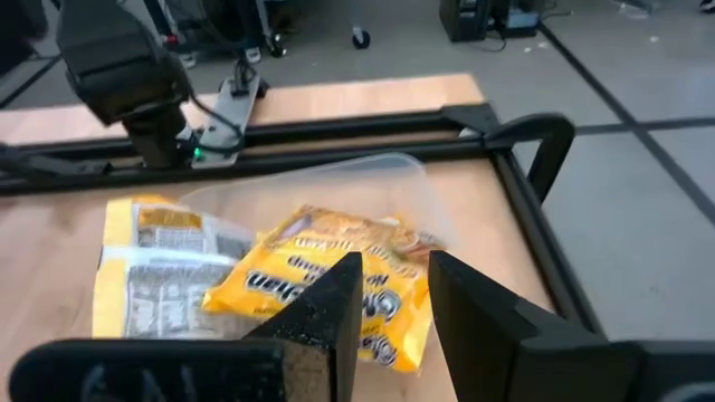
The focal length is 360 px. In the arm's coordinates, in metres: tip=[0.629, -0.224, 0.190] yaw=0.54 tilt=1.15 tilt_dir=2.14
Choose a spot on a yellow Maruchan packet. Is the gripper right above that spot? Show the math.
Yellow Maruchan packet: at (306, 245)
Going straight down, the gripper lands: below the picture
Gap right in the picture: about -0.051 m
Gap up in the picture: about 0.089 m
Picture right, in the arm's axes = (cos(yaw), sin(yaw)) = (cos(0.54), sin(0.54)) = (0.858, 0.514)
Picture up, in the arm's axes = (-sin(yaw), cos(yaw)) = (-0.514, 0.858)
Move = gap right * picture right + gap up * picture up = -0.051 * (0.858, 0.514) + 0.089 * (-0.514, 0.858) = (-0.090, 0.050) m
Target = tip + move = (0.629, -0.224) + (-0.090, 0.050) = (0.539, -0.174) m
Distance to move = sqrt((-0.090)^2 + 0.050^2) = 0.103 m
Lined up (within 0.02 m)? 0.103 >= 0.02, so no
